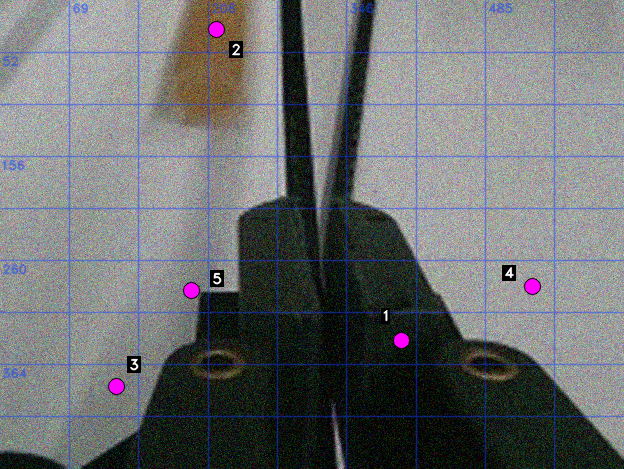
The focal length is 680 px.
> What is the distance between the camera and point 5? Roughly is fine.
0.15 m.
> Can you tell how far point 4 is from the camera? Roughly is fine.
0.17 m.
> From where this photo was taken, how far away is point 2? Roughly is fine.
0.18 m.
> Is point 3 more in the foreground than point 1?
No.
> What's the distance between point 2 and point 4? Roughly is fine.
0.10 m.
